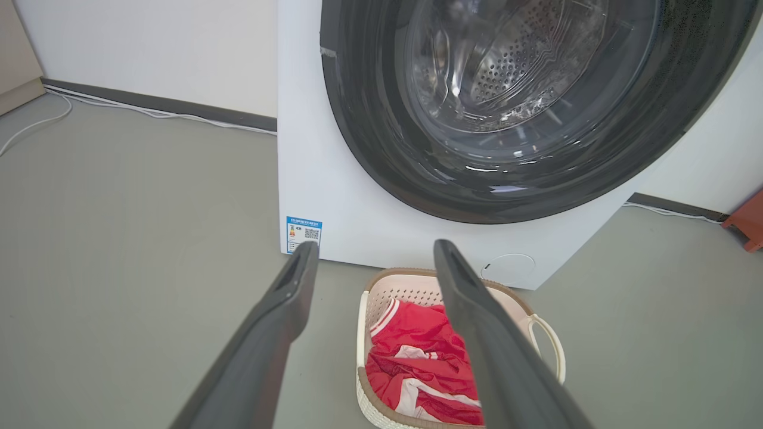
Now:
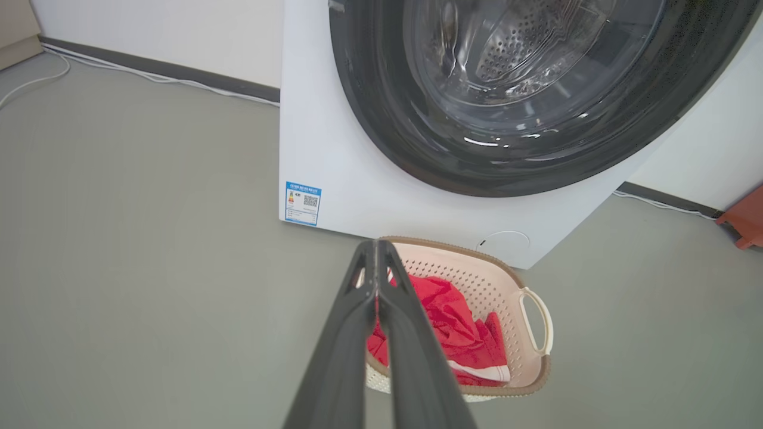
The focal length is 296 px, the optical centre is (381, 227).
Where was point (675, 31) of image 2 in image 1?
[668, 52]
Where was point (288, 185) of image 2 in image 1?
[289, 219]
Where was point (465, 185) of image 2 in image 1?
[465, 211]
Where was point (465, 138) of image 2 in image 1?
[463, 166]
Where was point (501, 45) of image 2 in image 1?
[493, 68]
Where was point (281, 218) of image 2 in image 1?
[283, 251]
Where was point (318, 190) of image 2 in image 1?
[319, 224]
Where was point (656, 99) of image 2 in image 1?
[654, 120]
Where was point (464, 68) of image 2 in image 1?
[456, 94]
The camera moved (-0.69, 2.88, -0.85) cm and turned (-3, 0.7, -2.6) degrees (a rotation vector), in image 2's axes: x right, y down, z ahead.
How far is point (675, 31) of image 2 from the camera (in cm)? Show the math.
In image 1: (668, 52)
Lens distortion: too large to triangulate
Estimated depth ≈ 35.7 cm
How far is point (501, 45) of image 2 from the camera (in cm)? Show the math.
In image 1: (493, 68)
Lens distortion: small
Corrected for the turn = (493, 68) rotated by (3, -0.7, 2.6) degrees = (500, 54)
Disparity in y = 54 - 45 = 9 px, too small to triangulate
Estimated depth ≈ 44.3 cm
